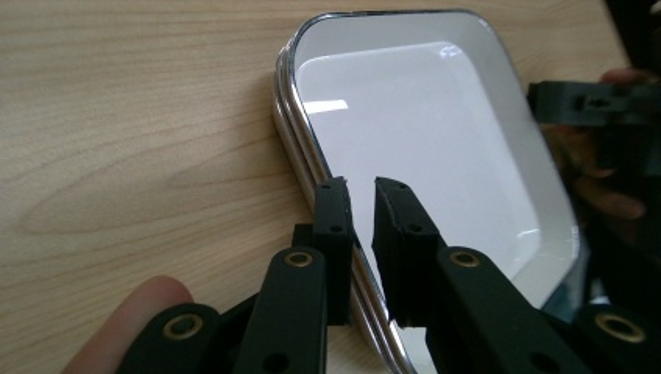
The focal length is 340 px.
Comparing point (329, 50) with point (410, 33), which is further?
point (410, 33)

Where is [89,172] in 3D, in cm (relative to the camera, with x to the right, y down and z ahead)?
(-7.3, -0.5, 10.2)

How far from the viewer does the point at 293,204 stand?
5.40 inches

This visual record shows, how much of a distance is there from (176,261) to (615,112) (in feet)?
0.754

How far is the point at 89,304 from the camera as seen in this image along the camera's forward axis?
9.5 centimetres

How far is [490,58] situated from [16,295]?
23.3cm

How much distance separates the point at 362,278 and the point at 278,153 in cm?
6.3

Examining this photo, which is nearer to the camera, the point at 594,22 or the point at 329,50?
the point at 329,50

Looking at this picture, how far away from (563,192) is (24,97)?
0.815ft

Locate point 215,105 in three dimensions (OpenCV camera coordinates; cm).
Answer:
(-4.4, -3.1, 12.8)

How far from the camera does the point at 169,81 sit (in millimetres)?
120

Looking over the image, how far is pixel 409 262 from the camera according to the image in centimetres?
7.3

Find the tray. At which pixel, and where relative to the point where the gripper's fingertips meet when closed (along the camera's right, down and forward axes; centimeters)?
(435, 156), offset (4.7, -2.4, 6.9)

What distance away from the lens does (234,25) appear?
0.140 meters

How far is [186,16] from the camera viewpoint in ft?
0.423

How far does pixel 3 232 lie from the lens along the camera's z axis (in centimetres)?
8.9

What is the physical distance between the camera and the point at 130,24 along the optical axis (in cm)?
11.7

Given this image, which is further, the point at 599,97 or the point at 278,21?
the point at 599,97
